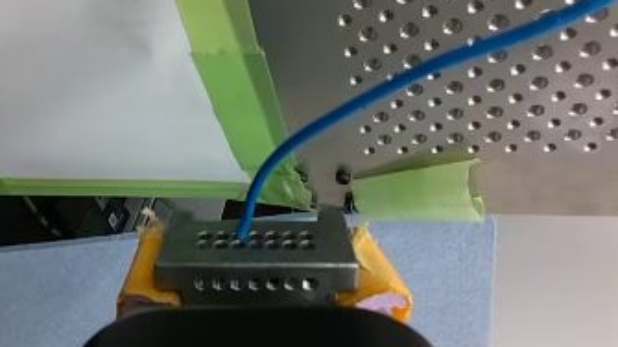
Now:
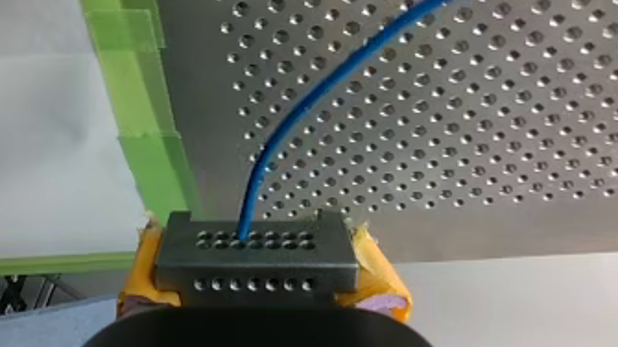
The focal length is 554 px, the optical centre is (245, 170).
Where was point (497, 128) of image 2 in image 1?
out of view
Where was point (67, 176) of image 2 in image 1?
[139, 96]
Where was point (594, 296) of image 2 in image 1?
out of view
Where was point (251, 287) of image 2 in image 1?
moved
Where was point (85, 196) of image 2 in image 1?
[160, 120]
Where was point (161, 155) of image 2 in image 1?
[241, 76]
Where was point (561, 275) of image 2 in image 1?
out of view
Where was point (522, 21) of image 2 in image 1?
out of view
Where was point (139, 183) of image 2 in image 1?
[217, 107]
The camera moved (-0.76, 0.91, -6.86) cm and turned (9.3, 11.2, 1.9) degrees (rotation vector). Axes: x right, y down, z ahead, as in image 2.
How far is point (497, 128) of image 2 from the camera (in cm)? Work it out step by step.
In image 1: out of view, so can't triangulate
Estimated depth: about 35.7 cm
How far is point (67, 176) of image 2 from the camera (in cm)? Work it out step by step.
In image 1: (139, 96)
Lens distortion: small
Corrected for the turn = (139, 96) rotated by (-9.3, -11.2, -1.9) degrees = (21, 191)
Shift in x = 21 - 67 = -46 px
Pixels from centre = 21 - 245 = -224 px
Depth = (focal length * move right - pixels from centre * move ahead) / shift = (554 * (-0.76) - (-224) * (-6.86)) / (-46) = (-421.04 - 1536.64) / (-46) = -1957.68 / (-46) = 42.6 cm
